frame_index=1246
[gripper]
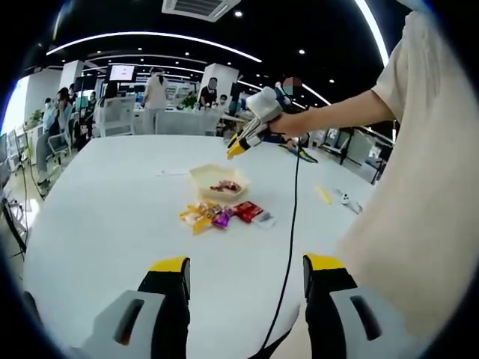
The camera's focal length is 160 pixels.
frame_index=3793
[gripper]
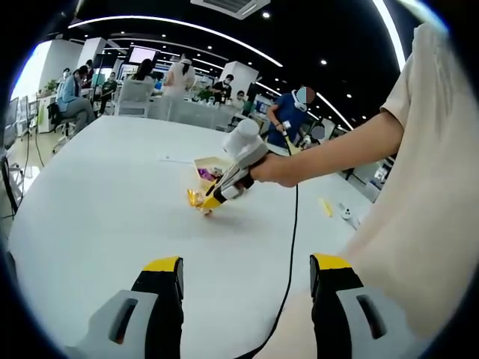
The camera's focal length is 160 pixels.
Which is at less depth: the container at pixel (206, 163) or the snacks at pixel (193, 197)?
the snacks
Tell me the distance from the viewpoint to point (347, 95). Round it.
about 343 centimeters
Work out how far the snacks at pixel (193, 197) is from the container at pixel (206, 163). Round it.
about 22 centimeters
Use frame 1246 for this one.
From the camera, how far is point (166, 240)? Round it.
about 30 centimeters
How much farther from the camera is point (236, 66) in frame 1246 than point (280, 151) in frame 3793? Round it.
349 centimeters
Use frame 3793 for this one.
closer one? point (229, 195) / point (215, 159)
point (229, 195)
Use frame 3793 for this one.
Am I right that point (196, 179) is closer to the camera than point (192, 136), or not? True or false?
true
